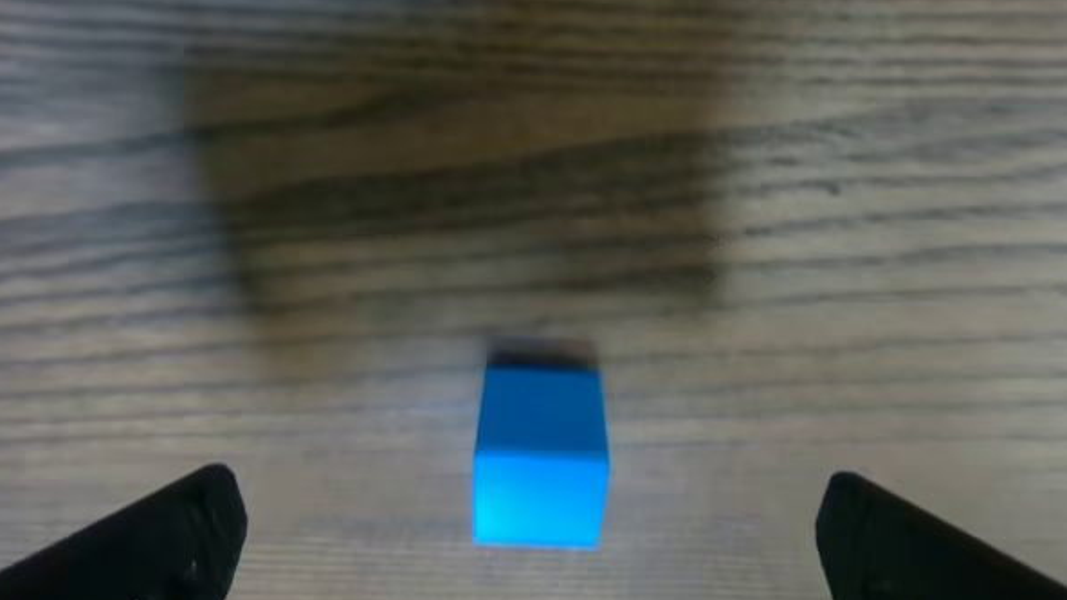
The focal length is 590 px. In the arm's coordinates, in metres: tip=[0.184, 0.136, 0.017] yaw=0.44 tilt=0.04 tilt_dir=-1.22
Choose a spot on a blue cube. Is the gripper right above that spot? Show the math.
Blue cube: at (543, 453)
Going straight down, the gripper lands at: (530, 442)
Gap right in the picture: about 0.003 m
Gap up in the picture: about -0.001 m
Picture right, in the arm's axes = (cos(yaw), sin(yaw)) = (cos(0.44), sin(0.44)) = (0.905, 0.426)
Picture up, in the arm's axes = (-sin(yaw), cos(yaw)) = (-0.426, 0.905)
Move = gap right * picture right + gap up * picture up = 0.003 * (0.905, 0.426) + (-0.001) * (-0.426, 0.905) = (0.003, 0.000) m
Goal = tip + move = (0.184, 0.136) + (0.003, 0.000) = (0.187, 0.136) m
Distance to move = sqrt(0.003^2 + 0.000^2) = 0.003 m
Lined up (within 0.02 m)? 0.003 < 0.02, so yes
